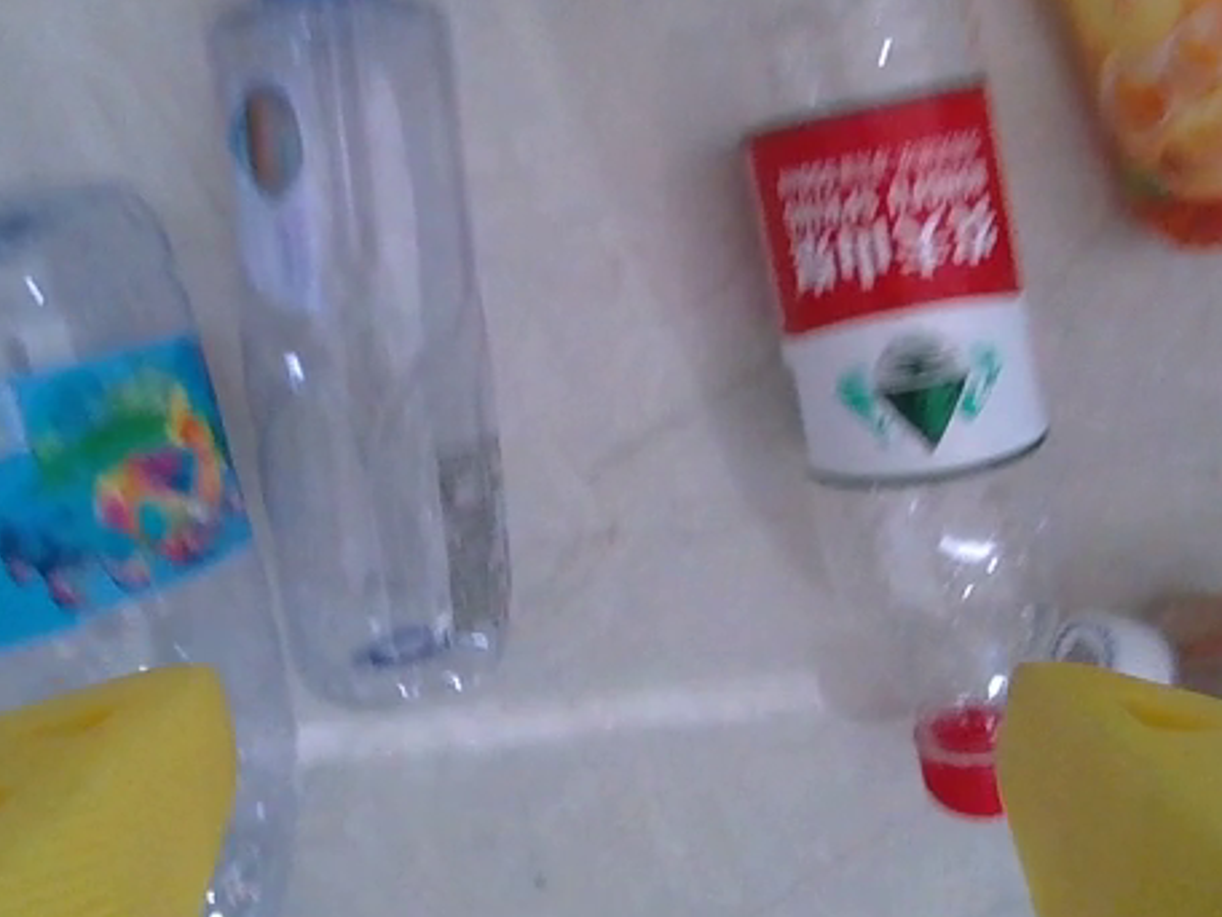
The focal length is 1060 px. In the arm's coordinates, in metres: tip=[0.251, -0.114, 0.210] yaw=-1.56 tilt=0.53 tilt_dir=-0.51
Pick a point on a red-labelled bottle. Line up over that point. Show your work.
Red-labelled bottle: at (904, 323)
Where the gripper would land: (427, 489)
Gap right in the image ≈ 0.109 m
Gap up in the image ≈ 0.035 m
Image right, in the arm's axes = (cos(yaw), sin(yaw)) = (cos(-1.56), sin(-1.56)) = (0.011, -1.000)
Image up, in the arm's axes = (-sin(yaw), cos(yaw)) = (1.000, 0.011)
Move = gap right * image right + gap up * image up = 0.109 * (0.011, -1.000) + 0.035 * (1.000, 0.011) = (0.036, -0.109) m
Goal = tip + move = (0.251, -0.114) + (0.036, -0.109) = (0.287, -0.223) m
Distance to move = sqrt(0.036^2 + (-0.109)^2) = 0.115 m
Lined up before the move (within 0.02 m)? 0.115 >= 0.02, so no
